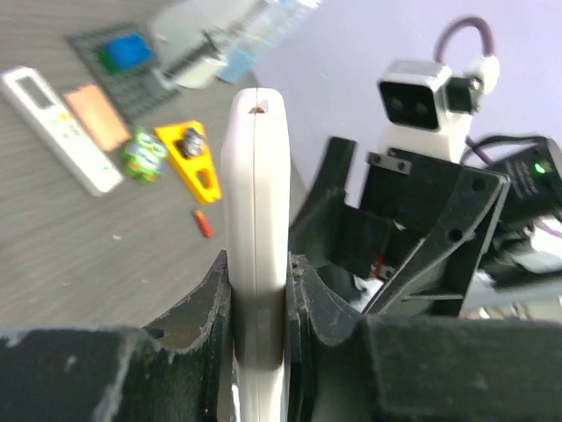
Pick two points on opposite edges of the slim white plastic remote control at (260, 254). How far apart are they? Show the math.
True size ≈ 1.6 cm
Edge pixels: (227, 254), (287, 254)
Apparent size = 287 − 227 = 60 px
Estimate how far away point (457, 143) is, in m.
0.257
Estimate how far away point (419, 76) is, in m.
0.239
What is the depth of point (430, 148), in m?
0.258
